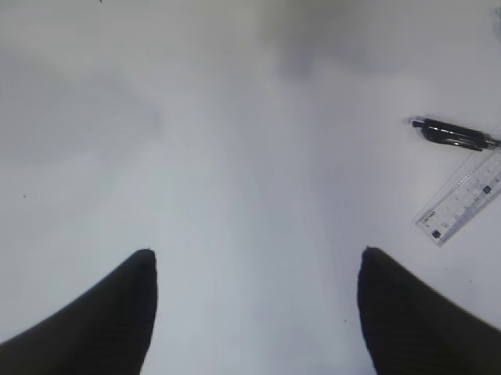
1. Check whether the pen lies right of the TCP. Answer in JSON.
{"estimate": true}
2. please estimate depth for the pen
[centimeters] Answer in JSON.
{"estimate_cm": 29.1}
